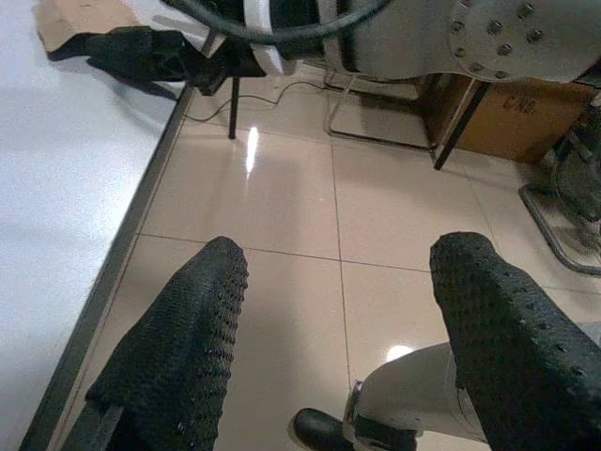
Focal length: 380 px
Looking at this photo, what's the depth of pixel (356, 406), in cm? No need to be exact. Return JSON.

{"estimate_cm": 56}

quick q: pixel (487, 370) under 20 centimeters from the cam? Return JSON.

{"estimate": true}

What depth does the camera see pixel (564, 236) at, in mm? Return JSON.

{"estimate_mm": 1348}

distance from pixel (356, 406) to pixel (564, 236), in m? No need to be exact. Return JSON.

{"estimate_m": 1.18}

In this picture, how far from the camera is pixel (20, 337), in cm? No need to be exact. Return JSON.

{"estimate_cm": 13}

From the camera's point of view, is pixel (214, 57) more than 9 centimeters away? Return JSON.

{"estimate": true}

